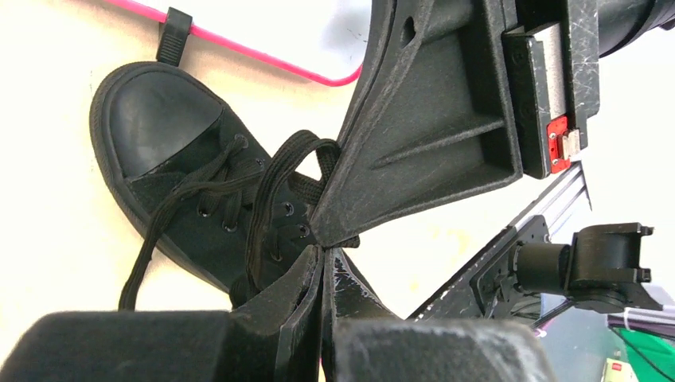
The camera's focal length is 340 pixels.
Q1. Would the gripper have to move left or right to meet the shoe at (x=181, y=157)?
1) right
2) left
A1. 2) left

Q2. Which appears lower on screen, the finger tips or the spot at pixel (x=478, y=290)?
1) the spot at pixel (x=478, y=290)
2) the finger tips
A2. 1) the spot at pixel (x=478, y=290)

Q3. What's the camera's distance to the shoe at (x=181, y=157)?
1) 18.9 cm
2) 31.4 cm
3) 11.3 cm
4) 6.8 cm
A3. 1) 18.9 cm

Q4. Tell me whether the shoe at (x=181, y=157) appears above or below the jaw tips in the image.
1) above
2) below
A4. 1) above

